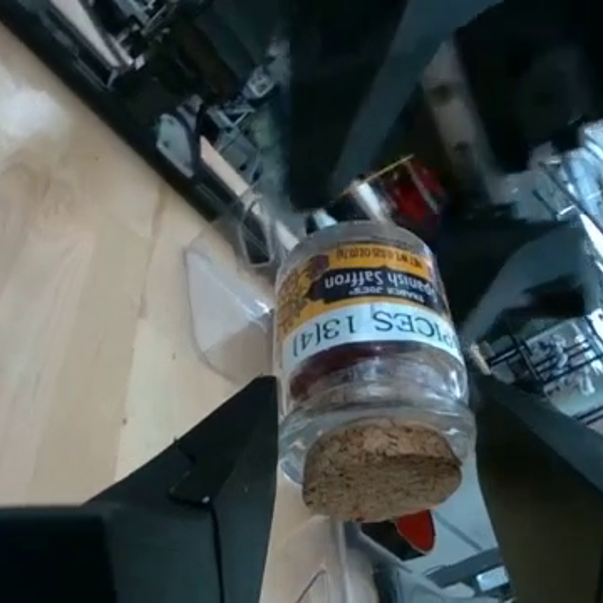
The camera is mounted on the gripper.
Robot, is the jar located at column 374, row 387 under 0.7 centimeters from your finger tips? No.
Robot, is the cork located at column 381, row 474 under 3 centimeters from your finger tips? Yes.
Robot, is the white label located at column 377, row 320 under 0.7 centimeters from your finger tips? No.
